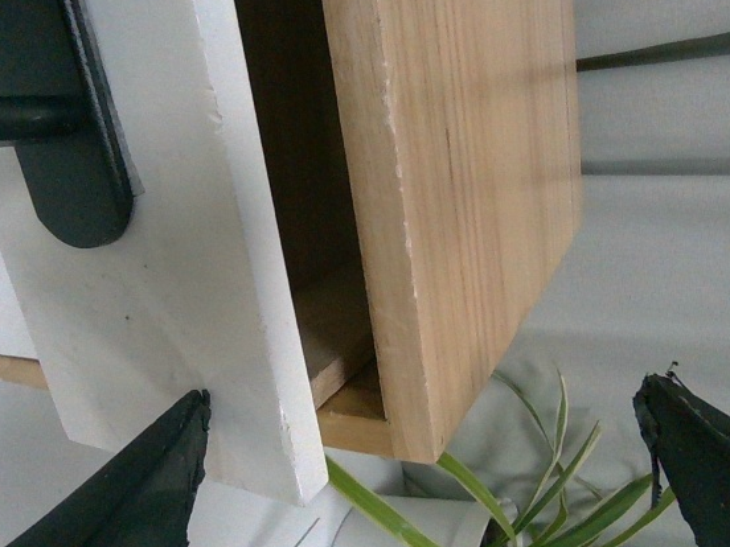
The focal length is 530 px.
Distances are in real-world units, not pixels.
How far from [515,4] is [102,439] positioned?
187mm

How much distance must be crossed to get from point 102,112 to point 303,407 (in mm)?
65

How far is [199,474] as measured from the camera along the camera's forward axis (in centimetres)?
9.4

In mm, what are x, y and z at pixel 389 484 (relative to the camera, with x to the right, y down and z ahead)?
(25, 213, 529)

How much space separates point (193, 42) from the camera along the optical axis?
82mm

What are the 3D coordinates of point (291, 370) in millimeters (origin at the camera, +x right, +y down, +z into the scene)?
(-14, 19, 100)

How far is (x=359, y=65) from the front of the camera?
9.8 cm

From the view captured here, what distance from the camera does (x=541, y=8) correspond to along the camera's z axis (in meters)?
0.223

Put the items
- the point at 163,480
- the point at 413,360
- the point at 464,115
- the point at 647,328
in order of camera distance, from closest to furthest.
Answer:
the point at 163,480 < the point at 413,360 < the point at 464,115 < the point at 647,328

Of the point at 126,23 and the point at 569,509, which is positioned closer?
the point at 126,23

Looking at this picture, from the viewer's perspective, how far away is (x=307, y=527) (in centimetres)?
41.8

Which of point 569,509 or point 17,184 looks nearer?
point 17,184

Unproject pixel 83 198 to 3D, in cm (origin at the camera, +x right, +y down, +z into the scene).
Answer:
(-5.3, -1.4, 9.9)

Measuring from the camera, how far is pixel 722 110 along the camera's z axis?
31.0 cm

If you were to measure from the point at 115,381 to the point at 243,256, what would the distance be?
0.171 ft

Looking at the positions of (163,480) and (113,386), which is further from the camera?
(113,386)

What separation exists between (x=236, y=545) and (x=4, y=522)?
0.160m

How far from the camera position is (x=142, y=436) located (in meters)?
0.084

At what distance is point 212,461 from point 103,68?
7.9cm

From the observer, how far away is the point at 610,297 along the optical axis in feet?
1.283

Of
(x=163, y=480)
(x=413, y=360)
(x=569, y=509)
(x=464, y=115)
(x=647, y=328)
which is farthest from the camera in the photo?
(x=569, y=509)

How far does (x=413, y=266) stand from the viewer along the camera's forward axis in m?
0.106

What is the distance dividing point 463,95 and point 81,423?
127 mm
